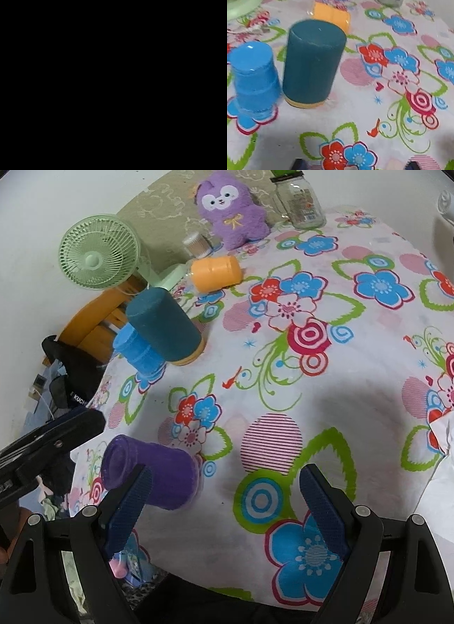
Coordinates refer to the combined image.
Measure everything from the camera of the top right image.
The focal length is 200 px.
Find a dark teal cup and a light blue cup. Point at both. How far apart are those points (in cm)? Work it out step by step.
Dark teal cup: at (312, 64), depth: about 20.0 cm
Light blue cup: at (254, 77), depth: about 20.1 cm
Difference across the image: about 6.9 cm
Depth difference = 20.1 - 20.0 = 0.1 cm
Distance = sqrt(difference across the image^2 + depth difference^2) = sqrt(6.9^2 + 0.1^2) = 6.9 cm
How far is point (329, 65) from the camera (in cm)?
21.0
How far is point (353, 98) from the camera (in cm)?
29.0
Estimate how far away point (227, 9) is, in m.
0.359
